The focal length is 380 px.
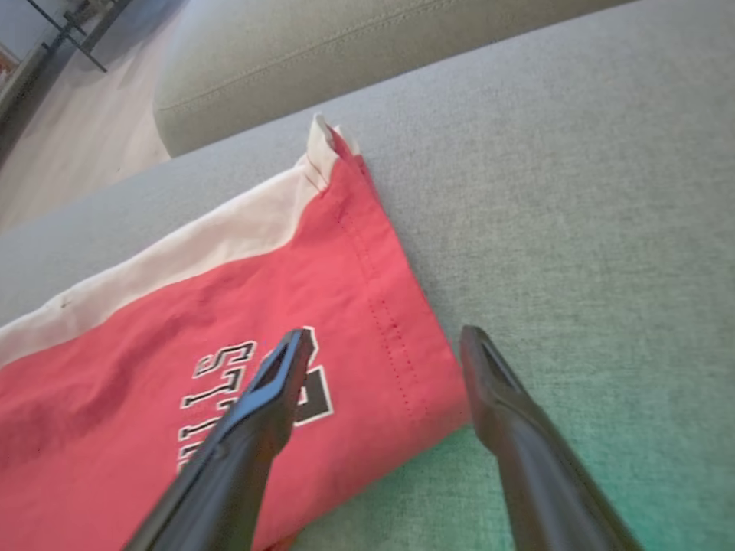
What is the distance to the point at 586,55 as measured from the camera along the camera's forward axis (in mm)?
158

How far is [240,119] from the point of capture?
0.448 meters

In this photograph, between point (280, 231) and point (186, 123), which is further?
point (186, 123)

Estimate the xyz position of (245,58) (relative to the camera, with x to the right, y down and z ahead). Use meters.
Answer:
(-0.127, -0.225, 0.413)

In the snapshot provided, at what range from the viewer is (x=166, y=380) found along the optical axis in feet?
0.488

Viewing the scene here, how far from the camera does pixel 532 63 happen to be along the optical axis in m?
0.169

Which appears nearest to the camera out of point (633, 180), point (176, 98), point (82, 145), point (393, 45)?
point (633, 180)

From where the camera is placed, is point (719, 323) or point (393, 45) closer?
point (719, 323)

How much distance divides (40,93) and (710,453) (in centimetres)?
297.4

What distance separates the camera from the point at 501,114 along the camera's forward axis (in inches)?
6.29

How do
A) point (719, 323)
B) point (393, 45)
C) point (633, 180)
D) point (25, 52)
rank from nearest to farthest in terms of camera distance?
point (719, 323)
point (633, 180)
point (393, 45)
point (25, 52)

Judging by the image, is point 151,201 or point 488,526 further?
point 151,201

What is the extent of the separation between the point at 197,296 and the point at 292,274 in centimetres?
4.5

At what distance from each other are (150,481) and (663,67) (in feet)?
0.782

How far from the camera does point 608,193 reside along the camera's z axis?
0.122m

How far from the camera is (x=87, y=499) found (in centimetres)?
13.3

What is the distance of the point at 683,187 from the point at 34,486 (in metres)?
0.260

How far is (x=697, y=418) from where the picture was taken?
8.5 centimetres

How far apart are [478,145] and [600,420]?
0.111m

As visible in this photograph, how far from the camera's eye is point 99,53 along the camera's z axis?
6.342 feet

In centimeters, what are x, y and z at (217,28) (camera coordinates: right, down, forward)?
(-16.2, -26.7, 43.0)

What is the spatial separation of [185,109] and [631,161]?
480 millimetres

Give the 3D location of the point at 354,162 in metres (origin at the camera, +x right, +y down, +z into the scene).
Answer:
(-0.005, -0.048, 0.168)
